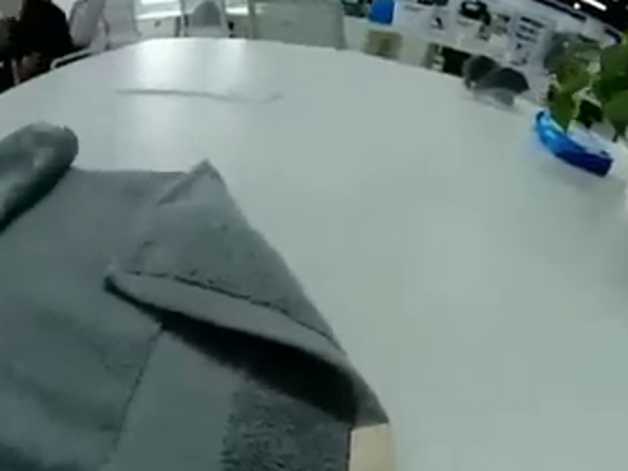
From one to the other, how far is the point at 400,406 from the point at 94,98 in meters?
0.56

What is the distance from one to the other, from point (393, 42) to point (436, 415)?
3310mm

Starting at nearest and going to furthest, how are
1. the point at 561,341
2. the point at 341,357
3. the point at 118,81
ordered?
the point at 341,357 < the point at 561,341 < the point at 118,81

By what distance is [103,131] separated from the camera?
36.4cm

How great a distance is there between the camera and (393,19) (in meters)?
2.73

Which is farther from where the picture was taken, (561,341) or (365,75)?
(365,75)

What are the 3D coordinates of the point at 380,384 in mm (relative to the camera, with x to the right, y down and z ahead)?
(26, 59, 149)

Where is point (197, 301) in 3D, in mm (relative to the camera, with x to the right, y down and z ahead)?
(-49, 26, 160)

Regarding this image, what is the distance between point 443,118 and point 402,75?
0.914 ft

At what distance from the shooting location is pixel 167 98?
0.46 metres

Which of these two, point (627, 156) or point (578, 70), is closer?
point (578, 70)

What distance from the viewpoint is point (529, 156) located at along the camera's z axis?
17.19 inches

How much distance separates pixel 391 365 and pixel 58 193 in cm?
25.4

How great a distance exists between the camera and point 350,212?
0.26 meters

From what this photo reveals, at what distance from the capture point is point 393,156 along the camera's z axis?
0.35 metres

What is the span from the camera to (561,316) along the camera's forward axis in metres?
0.20

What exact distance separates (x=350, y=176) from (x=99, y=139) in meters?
0.25

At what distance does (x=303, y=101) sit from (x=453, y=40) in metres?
2.71

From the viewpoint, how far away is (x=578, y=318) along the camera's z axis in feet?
0.64

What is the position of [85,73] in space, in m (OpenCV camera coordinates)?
(-0.458, -0.344, 0.650)

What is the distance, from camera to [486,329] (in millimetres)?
179

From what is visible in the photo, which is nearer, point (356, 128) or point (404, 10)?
point (356, 128)

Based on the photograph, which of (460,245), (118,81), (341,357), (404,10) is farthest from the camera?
(404,10)
